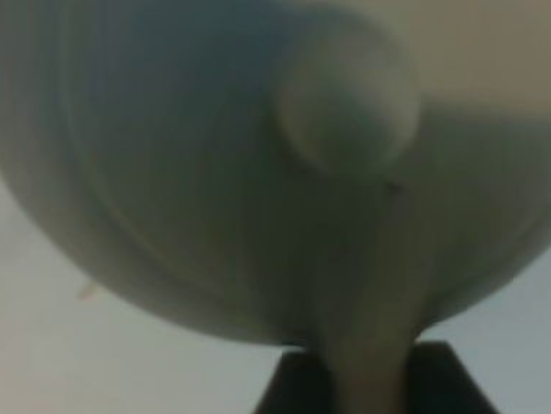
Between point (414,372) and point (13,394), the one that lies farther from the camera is point (13,394).
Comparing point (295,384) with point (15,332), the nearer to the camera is point (295,384).
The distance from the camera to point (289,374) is 11 cm.
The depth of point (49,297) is 27 cm.
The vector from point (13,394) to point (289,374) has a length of 20 cm.
